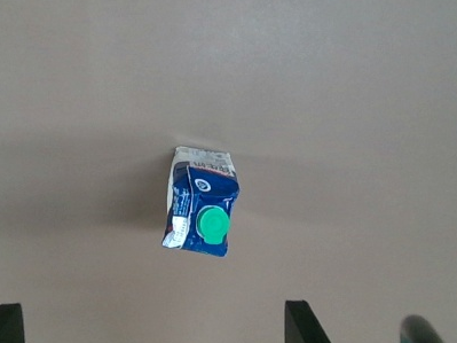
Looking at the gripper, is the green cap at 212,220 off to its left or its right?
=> Right.
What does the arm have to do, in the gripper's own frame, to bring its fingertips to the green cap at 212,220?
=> Right 41mm; down 41mm; forward 259mm.
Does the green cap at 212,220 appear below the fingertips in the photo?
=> No.
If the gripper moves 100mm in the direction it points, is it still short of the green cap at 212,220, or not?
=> Yes.
